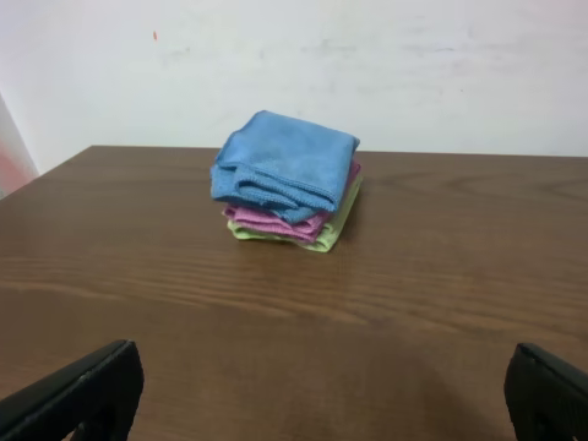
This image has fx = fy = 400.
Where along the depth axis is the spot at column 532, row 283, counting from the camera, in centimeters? ~33.7cm
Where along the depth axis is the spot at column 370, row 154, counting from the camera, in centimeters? ~60.3cm
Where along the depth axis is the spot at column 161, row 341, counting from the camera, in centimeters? ~32.6cm
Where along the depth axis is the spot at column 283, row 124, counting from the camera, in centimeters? ~44.8cm
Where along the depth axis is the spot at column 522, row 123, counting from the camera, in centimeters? ~56.7cm
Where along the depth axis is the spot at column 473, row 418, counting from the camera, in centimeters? ~24.3cm
